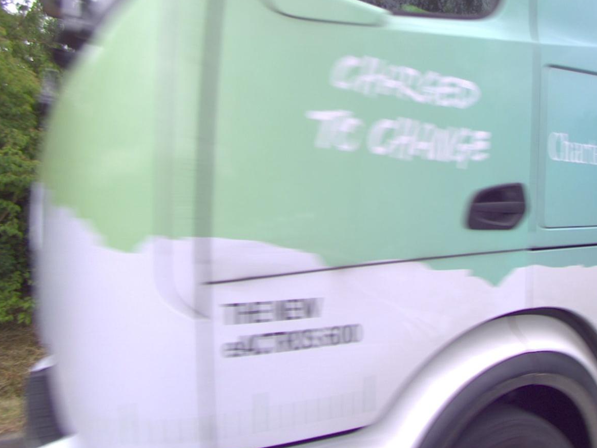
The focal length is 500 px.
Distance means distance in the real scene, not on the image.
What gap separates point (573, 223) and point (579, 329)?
402 millimetres

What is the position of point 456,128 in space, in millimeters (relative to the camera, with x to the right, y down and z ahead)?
(503, -288, 1571)

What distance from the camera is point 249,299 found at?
90.3 inches

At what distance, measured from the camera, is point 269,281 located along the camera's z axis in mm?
2072

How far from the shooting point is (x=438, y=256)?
1.56 m

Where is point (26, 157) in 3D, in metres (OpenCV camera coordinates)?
(-2.91, -0.67, 5.85)

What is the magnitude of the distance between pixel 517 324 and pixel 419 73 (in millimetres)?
880

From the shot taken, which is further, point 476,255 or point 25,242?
point 25,242

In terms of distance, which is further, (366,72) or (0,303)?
(0,303)

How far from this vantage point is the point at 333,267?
1709 mm

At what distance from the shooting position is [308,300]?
183 cm

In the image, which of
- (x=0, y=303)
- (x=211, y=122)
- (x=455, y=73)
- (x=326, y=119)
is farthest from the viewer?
(x=0, y=303)

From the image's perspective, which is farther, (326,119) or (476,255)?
(326,119)

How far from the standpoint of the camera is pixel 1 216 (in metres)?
6.24

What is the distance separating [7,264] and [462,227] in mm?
5882

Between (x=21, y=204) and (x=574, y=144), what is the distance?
638 cm

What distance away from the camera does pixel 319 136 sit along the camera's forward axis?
1819 millimetres

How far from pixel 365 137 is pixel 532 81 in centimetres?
63

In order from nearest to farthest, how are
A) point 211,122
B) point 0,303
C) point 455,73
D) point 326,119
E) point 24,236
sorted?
point 455,73
point 326,119
point 211,122
point 0,303
point 24,236

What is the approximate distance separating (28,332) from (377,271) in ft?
19.0

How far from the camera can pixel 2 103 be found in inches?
225

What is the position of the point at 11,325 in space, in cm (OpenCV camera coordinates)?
(-329, 114, 616)

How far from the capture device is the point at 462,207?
1603 millimetres
